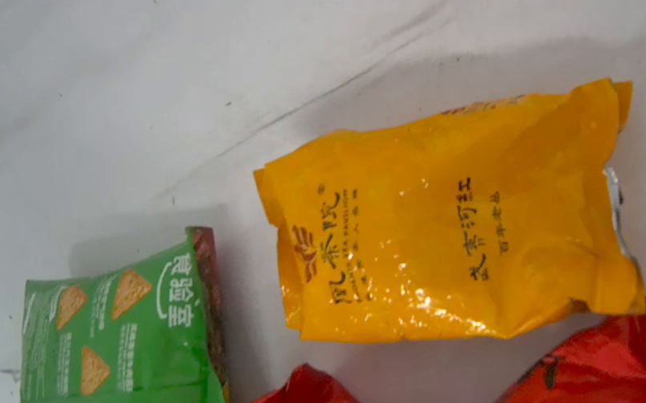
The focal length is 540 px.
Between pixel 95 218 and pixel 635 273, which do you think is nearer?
pixel 635 273

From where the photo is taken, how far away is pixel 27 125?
34.1 cm

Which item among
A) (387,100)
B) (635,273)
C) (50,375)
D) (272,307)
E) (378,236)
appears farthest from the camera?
(50,375)

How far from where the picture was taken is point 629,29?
0.127 metres

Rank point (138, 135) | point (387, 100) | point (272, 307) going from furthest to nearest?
point (138, 135), point (272, 307), point (387, 100)

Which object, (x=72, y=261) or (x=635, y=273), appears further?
(x=72, y=261)

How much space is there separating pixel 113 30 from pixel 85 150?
0.057 m

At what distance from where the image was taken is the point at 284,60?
0.686 feet

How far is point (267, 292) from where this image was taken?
0.717ft

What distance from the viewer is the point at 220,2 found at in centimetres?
23.1

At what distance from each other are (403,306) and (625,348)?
2.20 inches

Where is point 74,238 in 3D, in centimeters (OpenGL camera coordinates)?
(-12.2, -2.0, -31.6)

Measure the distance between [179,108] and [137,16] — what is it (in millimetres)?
47

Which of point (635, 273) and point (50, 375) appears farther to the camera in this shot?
point (50, 375)

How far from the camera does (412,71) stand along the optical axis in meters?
0.171

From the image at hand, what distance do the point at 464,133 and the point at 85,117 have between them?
224mm

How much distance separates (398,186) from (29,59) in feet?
0.875

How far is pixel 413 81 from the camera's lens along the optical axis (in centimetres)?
17.1

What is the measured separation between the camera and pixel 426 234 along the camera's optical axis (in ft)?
0.443

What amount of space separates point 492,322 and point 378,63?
9.0 cm

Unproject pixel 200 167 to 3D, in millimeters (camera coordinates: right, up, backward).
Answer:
(-47, 12, -243)

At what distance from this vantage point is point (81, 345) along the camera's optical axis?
9.28 inches

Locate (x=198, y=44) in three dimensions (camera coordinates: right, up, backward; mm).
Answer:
(-46, 57, -241)
